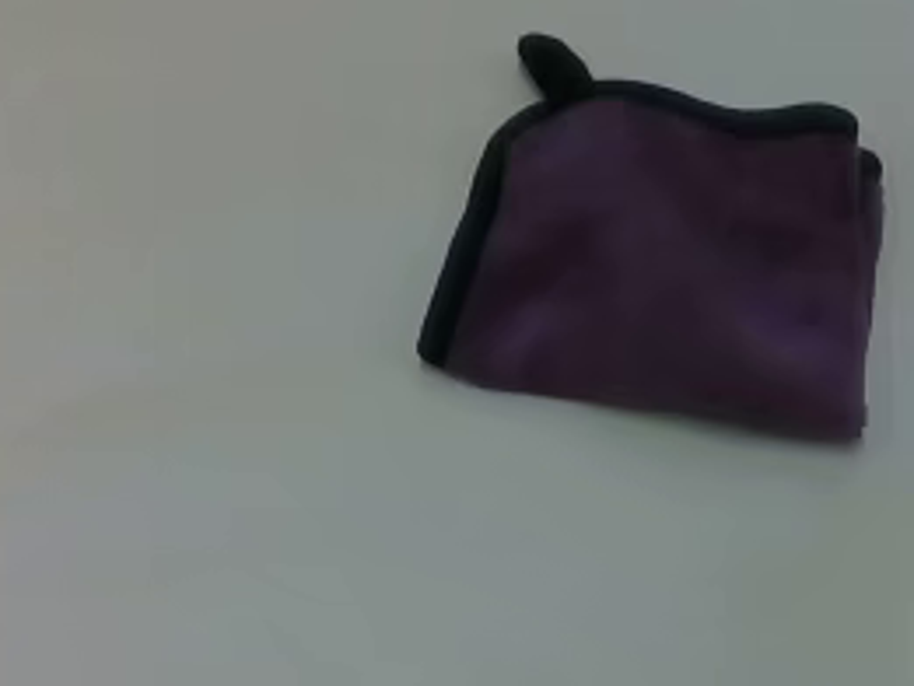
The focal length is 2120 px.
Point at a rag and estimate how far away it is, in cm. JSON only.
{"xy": [660, 271], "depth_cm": 59.1}
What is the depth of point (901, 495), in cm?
58.1
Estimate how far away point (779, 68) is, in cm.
66.1
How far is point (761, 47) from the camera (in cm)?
66.5
